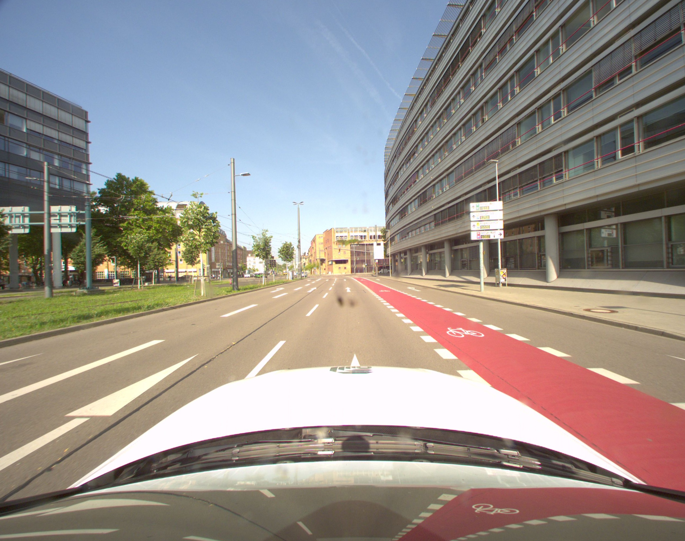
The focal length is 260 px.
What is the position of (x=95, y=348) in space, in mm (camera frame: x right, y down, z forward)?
(-5115, 1598, 5213)

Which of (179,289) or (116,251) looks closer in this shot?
(179,289)

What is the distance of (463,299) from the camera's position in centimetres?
1272

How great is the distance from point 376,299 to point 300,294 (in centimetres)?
542

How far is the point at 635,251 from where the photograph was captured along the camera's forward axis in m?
11.7

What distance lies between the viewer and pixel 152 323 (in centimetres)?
755

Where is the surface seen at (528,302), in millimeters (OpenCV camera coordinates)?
(7269, 1319, 10270)

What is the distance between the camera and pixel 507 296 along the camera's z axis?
12239 millimetres

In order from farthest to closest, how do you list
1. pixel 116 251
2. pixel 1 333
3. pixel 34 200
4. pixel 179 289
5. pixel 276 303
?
1. pixel 116 251
2. pixel 34 200
3. pixel 179 289
4. pixel 276 303
5. pixel 1 333

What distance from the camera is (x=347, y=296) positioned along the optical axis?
1499 cm

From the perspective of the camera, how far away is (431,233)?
28810mm

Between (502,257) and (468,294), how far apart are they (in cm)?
768

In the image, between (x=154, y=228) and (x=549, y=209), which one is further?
(x=154, y=228)

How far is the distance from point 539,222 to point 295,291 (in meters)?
17.1

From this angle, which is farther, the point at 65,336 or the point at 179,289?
the point at 179,289

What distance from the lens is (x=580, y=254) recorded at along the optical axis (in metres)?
14.0

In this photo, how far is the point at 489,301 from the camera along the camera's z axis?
467 inches

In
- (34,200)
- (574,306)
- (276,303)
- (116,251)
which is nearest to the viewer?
(574,306)

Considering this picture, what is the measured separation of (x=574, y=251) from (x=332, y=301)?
1381cm

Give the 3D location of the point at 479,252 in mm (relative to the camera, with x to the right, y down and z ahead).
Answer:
(11545, -1420, 22377)

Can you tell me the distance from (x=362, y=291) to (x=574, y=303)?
38.7ft

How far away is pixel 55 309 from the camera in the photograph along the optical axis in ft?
41.0

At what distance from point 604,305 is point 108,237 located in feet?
206
